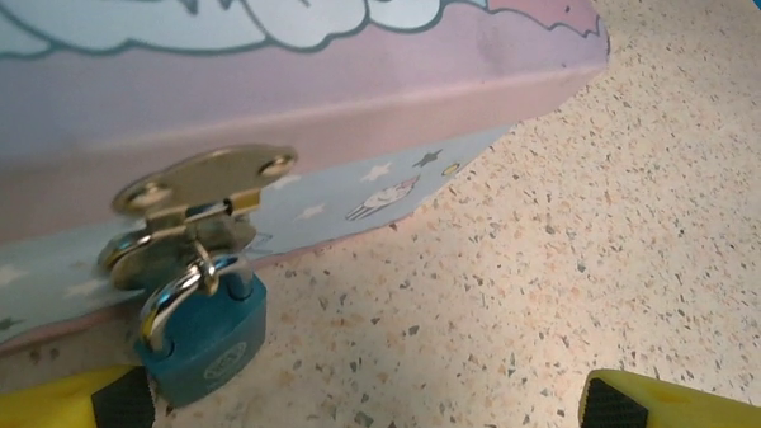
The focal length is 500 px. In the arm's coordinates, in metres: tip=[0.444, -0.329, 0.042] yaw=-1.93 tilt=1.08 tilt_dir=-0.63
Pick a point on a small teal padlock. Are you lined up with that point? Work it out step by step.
Small teal padlock: pixel (204, 339)
Spot straight below the gripper: (309, 414)
Error right in the image ≈ -0.029 m
Error up in the image ≈ 0.007 m
Image right, in the arm's axes = (cos(yaw), sin(yaw)) = (cos(-1.93), sin(-1.93)) = (-0.352, -0.936)
Image up, in the arm's axes = (-sin(yaw), cos(yaw)) = (0.936, -0.352)
Move = error right × image right + error up × image up = -0.029 × (-0.352, -0.936) + 0.007 × (0.936, -0.352) = (0.017, 0.025) m
Goal = tip + move = (0.444, -0.329) + (0.017, 0.025) = (0.461, -0.304) m
Length of the move = √(0.017² + 0.025²) = 0.030 m
Lined up (within 0.02 m)? 0.030 ≥ 0.02, so no
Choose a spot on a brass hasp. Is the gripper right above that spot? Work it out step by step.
Brass hasp: pixel (197, 192)
Spot straight below the gripper: (309, 414)
Error right in the image ≈ -0.038 m
Error up in the image ≈ 0.017 m
Image right, in the arm's axes = (cos(yaw), sin(yaw)) = (cos(-1.93), sin(-1.93)) = (-0.352, -0.936)
Image up, in the arm's axes = (-sin(yaw), cos(yaw)) = (0.936, -0.352)
Move = error right × image right + error up × image up = -0.038 × (-0.352, -0.936) + 0.017 × (0.936, -0.352) = (0.029, 0.030) m
Goal = tip + move = (0.444, -0.329) + (0.029, 0.030) = (0.473, -0.299) m
Length of the move = √(0.029² + 0.030²) = 0.042 m
Lined up (within 0.02 m)? 0.042 ≥ 0.02, so no
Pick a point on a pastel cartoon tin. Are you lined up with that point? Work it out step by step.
Pastel cartoon tin: pixel (268, 61)
Spot straight below the gripper: (309, 414)
Error right in the image ≈ -0.035 m
Error up in the image ≈ 0.027 m
Image right, in the arm's axes = (cos(yaw), sin(yaw)) = (cos(-1.93), sin(-1.93)) = (-0.352, -0.936)
Image up, in the arm's axes = (-sin(yaw), cos(yaw)) = (0.936, -0.352)
Move = error right × image right + error up × image up = -0.035 × (-0.352, -0.936) + 0.027 × (0.936, -0.352) = (0.038, 0.023) m
Goal = tip + move = (0.444, -0.329) + (0.038, 0.023) = (0.482, -0.306) m
Length of the move = √(0.038² + 0.023²) = 0.044 m
Lined up (within 0.02 m)? 0.044 ≥ 0.02, so no
